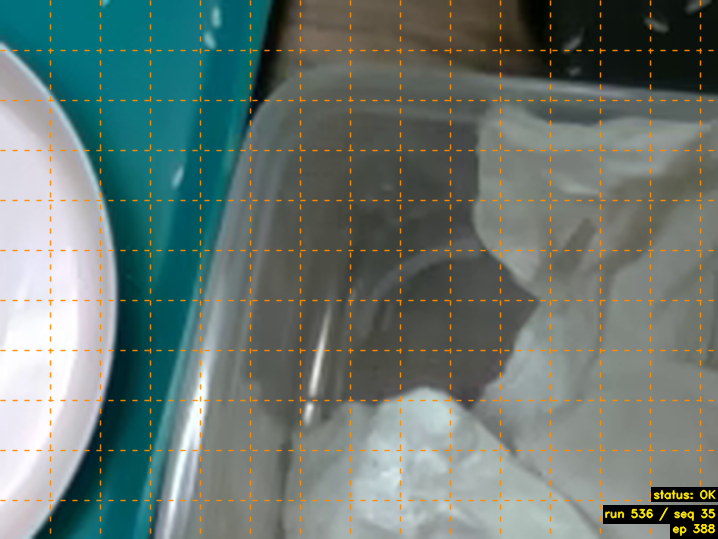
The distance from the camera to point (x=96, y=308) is 11.8in.
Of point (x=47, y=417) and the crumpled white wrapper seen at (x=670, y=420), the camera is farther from point (x=47, y=417).
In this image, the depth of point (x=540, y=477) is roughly 10.2in.
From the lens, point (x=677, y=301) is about 9.5in away.
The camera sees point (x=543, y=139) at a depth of 8.1in.
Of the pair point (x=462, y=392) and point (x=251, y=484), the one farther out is point (x=462, y=392).
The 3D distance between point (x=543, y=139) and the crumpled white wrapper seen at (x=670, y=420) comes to 2.9in.
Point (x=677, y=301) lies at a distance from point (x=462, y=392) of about 3.0in.
